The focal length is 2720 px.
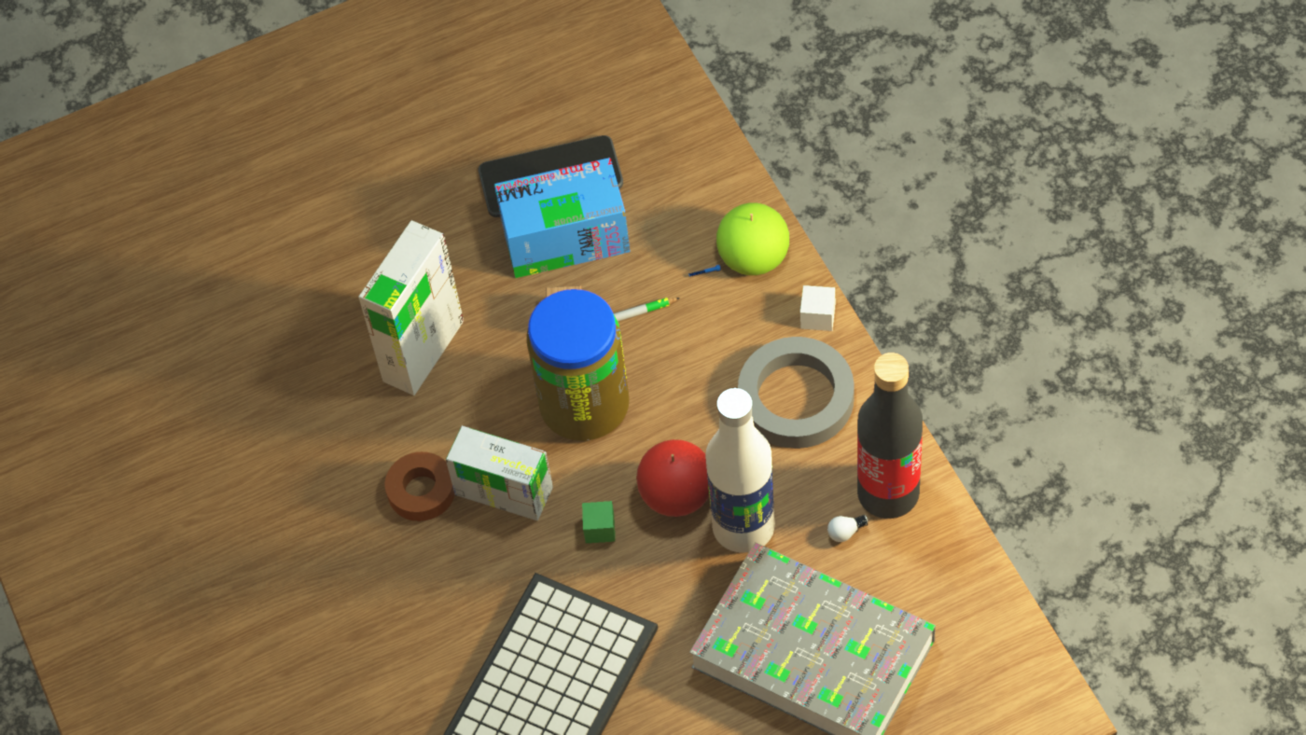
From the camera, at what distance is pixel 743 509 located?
2516 mm

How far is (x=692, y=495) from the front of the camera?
2.568 m

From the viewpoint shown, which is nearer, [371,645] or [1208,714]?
[371,645]

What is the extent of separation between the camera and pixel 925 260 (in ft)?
12.080

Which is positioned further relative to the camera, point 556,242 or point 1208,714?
point 1208,714

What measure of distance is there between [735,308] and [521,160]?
288mm

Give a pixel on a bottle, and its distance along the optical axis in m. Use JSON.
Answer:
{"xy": [889, 442], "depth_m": 2.477}

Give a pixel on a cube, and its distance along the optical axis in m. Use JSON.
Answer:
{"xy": [817, 308], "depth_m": 2.690}

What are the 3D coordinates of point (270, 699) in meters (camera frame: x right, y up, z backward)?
(-0.358, -0.310, -2.542)

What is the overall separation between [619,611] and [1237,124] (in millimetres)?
1583

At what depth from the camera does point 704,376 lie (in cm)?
269.4

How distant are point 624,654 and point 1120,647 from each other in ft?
3.422

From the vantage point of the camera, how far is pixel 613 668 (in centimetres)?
251.7

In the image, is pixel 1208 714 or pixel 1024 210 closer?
pixel 1208 714

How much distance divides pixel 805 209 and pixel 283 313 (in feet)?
3.768

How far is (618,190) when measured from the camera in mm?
2726

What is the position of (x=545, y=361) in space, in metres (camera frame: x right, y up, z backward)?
(-0.101, 0.006, -2.554)

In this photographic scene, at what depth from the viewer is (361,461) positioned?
2.669 meters

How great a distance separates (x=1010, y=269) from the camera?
12.029 ft
